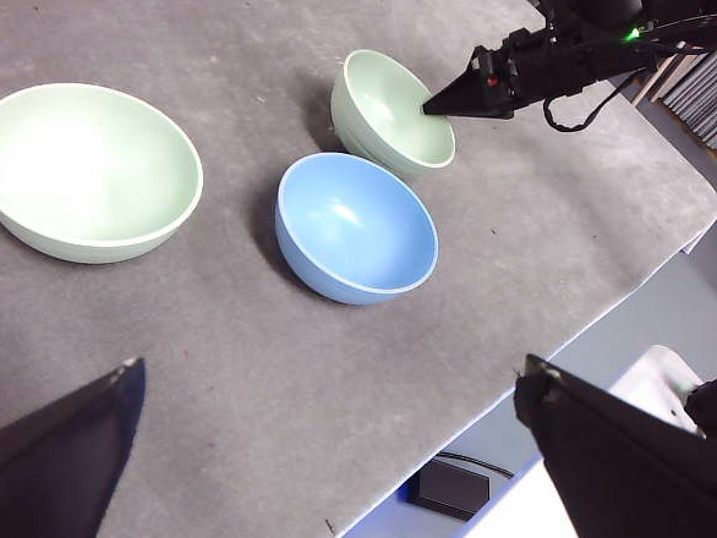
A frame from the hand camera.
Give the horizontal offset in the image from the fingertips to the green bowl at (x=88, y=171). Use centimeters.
The arm's lateral step to align the jaws with the green bowl at (x=88, y=171) is 18.0 centimeters left.
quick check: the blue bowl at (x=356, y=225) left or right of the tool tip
From the hand's current position, the blue bowl at (x=356, y=225) is to the right.
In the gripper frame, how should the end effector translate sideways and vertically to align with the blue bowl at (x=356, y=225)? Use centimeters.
The in-plane displacement from the gripper axis to the blue bowl at (x=356, y=225) amounts to 2.0 centimeters right and 6.8 centimeters down.
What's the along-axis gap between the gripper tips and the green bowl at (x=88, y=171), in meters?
Along the tool axis, the green bowl at (x=88, y=171) sits beyond the tool tip by 0.291 meters.
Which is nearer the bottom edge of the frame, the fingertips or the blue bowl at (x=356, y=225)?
The fingertips are closer to the bottom edge than the blue bowl at (x=356, y=225).
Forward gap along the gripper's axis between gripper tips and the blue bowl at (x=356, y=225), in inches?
For the fingertips to be even with the blue bowl at (x=356, y=225), the arm must advance 14.0 inches.
